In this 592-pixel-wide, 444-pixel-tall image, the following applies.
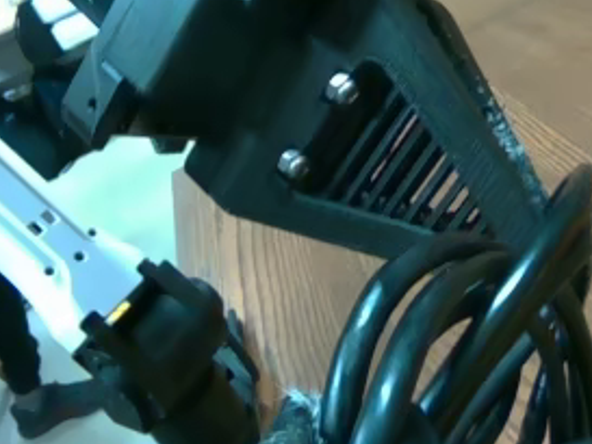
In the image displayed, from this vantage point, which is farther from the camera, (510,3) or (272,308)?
(510,3)

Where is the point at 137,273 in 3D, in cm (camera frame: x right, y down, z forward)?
(-9.6, 3.1, 45.2)

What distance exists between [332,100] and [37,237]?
324 mm

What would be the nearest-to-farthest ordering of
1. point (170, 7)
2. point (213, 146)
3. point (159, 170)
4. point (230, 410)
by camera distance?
point (170, 7) < point (213, 146) < point (230, 410) < point (159, 170)

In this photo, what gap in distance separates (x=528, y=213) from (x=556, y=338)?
0.033 m

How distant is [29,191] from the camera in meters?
0.443

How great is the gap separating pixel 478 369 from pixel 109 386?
15.01 inches

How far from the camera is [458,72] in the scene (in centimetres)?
16.5

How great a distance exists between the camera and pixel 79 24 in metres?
1.457

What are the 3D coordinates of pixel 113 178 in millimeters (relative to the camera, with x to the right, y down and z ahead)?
(-874, -218, 3550)

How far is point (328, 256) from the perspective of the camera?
70.3cm

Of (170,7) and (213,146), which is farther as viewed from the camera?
(213,146)

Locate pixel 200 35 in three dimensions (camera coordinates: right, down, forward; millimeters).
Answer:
(-20, -39, 149)

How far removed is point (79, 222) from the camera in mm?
450

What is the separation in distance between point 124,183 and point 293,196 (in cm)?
339.5

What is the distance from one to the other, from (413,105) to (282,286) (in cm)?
55.6

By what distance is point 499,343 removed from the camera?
10.2 cm

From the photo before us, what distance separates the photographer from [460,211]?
164 mm

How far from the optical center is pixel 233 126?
0.167 meters

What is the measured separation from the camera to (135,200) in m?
3.245

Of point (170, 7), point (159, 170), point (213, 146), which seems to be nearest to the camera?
point (170, 7)

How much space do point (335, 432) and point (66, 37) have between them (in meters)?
1.522

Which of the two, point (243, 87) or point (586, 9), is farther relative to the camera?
point (586, 9)
